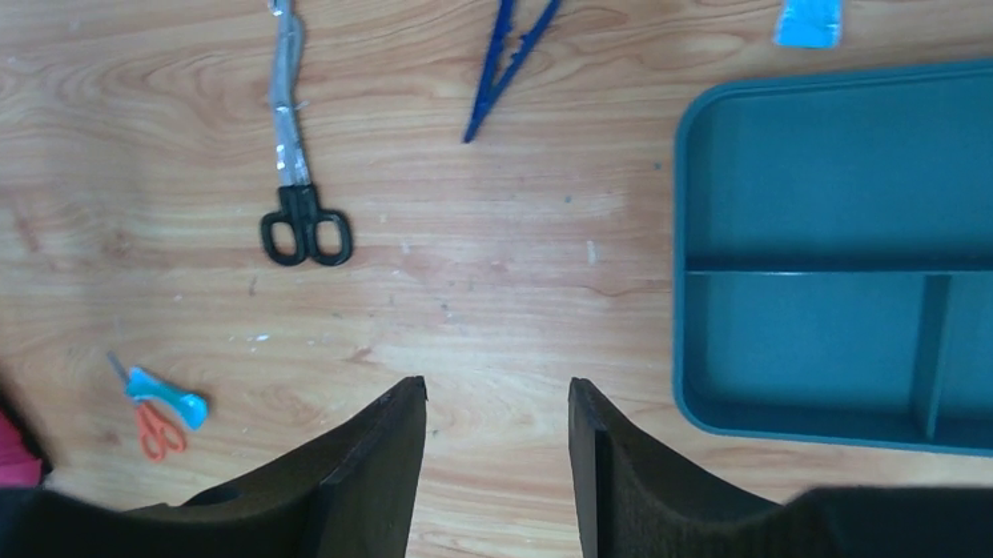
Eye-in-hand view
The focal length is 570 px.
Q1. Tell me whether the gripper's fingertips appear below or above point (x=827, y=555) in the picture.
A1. above

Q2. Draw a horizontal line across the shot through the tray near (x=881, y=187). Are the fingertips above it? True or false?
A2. false

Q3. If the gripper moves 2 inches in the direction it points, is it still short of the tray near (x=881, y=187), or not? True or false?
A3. true

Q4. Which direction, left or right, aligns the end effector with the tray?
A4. right

